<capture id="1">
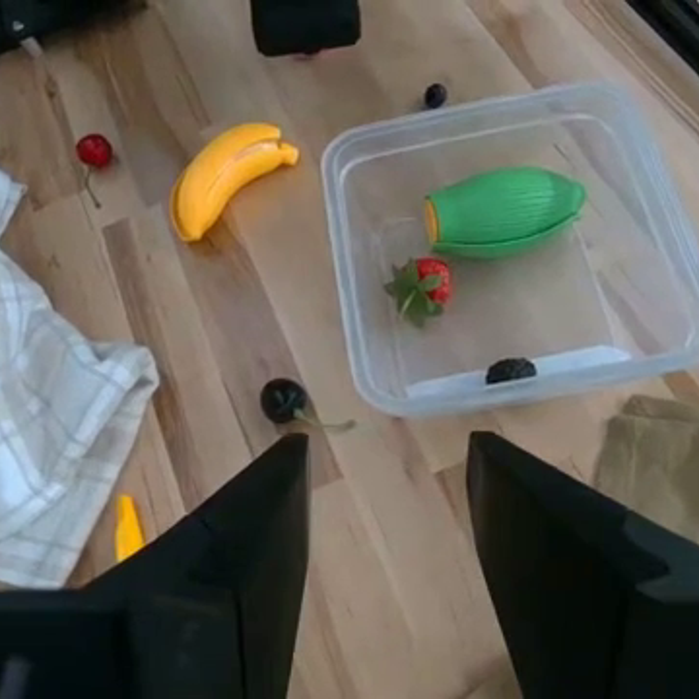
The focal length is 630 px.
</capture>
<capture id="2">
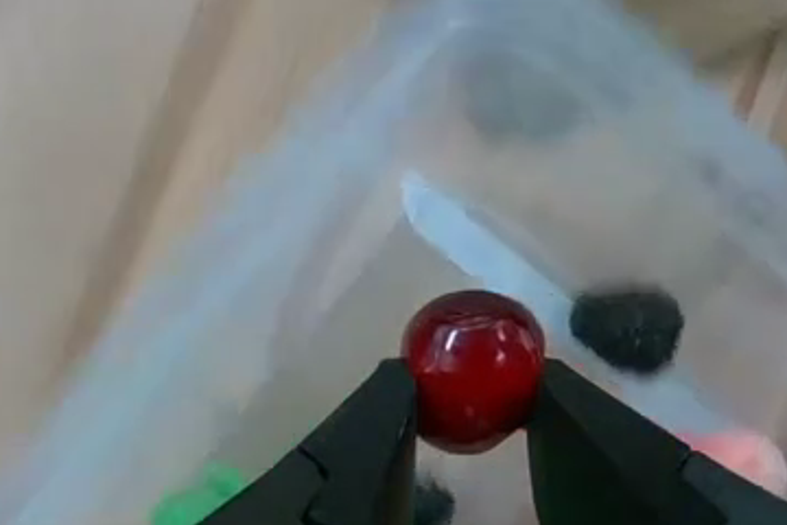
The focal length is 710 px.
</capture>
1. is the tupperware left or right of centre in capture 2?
right
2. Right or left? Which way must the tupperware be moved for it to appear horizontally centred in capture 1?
left
